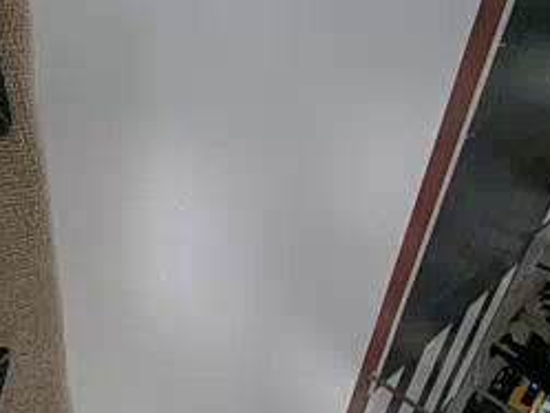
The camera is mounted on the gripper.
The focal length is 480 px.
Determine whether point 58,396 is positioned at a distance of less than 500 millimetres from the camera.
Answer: Yes
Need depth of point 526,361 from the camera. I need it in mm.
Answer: 6471 millimetres
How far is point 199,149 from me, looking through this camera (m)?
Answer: 0.245 metres
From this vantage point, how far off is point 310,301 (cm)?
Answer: 41.6 centimetres
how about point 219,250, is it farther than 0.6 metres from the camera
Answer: No
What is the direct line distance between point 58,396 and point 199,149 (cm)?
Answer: 14.6 centimetres
